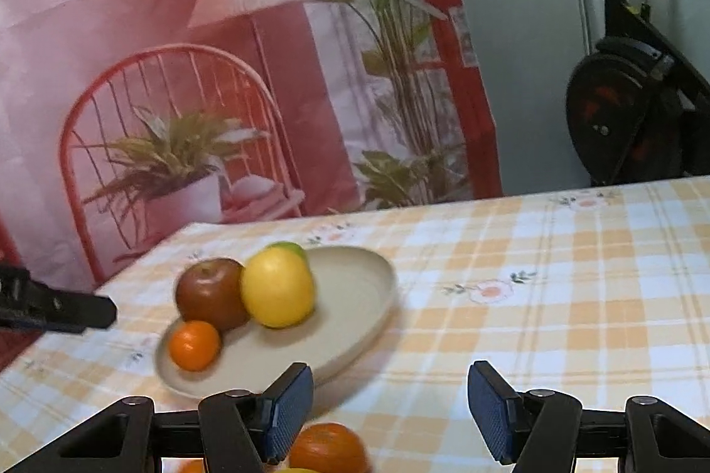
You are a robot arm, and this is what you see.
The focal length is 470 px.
Input: After spinning the image half a turn, is the small orange at <193, 345> on the left-hand side?
Output: no
Input: Suppose you stand behind the camera facing the same way. Which shoulder, left or right, is the apple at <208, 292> closer to?
Output: left
Input: Does the apple lie within pixel columns 0 to width / 2?
Output: yes
